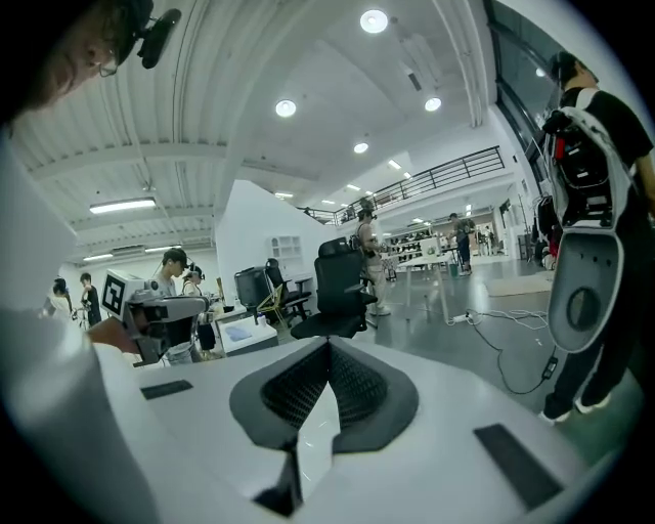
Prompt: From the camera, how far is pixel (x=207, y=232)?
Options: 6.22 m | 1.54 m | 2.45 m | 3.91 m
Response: 3.91 m

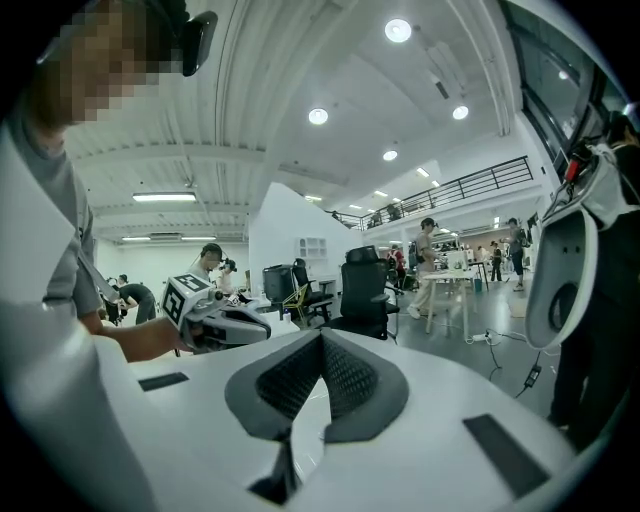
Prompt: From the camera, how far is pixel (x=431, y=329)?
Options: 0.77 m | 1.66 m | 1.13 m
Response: 1.66 m

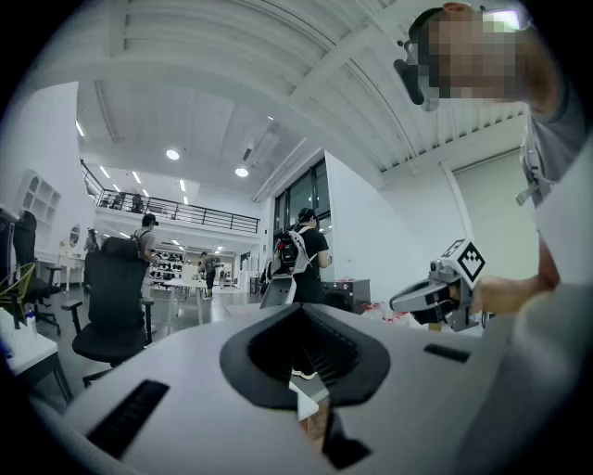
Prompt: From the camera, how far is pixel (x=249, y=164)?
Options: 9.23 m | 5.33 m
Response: 5.33 m

